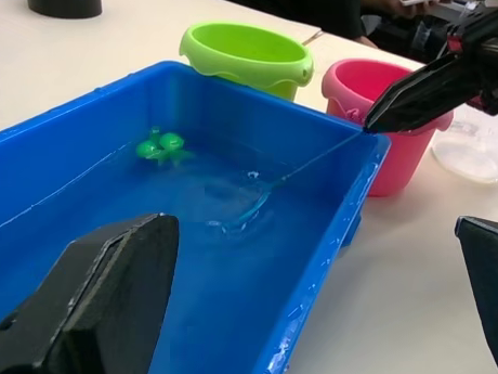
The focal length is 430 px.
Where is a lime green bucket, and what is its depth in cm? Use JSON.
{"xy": [239, 44], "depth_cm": 40.6}
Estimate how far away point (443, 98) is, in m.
0.261
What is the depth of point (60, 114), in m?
0.258
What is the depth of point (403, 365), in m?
0.255
